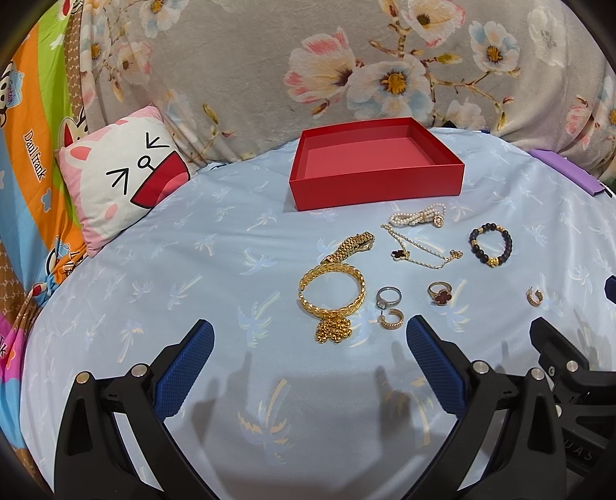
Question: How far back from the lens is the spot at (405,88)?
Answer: 17.5 inches

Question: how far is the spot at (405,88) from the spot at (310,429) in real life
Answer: 25.5 inches

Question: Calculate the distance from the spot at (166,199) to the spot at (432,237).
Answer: 22.0 inches

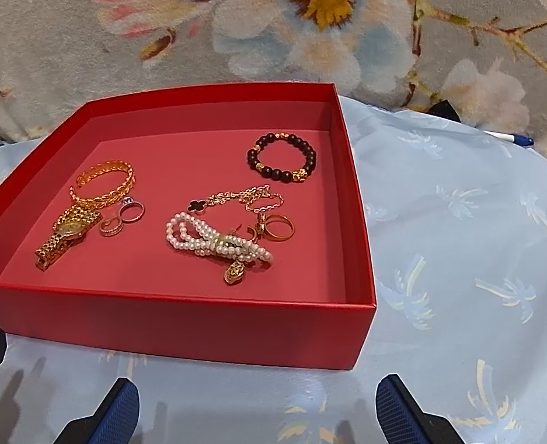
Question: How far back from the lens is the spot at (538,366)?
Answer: 5.7 inches

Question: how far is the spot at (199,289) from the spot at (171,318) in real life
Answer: 2.3 inches

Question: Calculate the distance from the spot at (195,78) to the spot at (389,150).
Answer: 10.0 inches

